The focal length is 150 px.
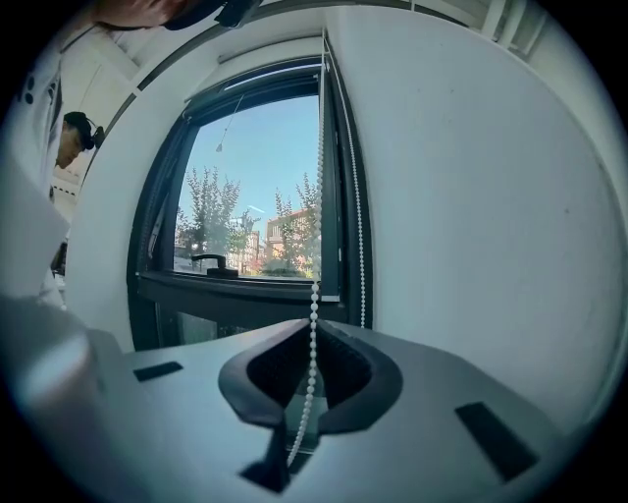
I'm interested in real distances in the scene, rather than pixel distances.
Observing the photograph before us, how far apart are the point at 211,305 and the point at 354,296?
31.2 cm

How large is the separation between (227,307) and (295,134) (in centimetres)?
53.3

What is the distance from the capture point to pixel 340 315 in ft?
0.838

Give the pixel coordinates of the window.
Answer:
(250, 207)

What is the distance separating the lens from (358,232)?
0.735 ft

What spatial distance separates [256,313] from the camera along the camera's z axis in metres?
0.276

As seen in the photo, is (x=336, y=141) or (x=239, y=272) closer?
(x=336, y=141)

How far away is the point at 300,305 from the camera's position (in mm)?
266

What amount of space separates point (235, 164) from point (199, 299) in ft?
1.434

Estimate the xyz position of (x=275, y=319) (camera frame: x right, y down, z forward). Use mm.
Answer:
(-77, 138, 269)

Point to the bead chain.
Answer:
(319, 197)

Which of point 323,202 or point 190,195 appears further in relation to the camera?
point 190,195

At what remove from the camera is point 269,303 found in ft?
0.902

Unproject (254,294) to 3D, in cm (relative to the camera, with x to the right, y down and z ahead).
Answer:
(-11.6, 8.8, 27.1)

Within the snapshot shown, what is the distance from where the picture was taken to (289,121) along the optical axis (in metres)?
0.416

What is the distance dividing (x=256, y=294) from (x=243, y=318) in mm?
70

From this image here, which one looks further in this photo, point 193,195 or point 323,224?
point 193,195

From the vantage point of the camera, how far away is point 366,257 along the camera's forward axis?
21.7 centimetres

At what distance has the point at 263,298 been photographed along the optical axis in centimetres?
27.5
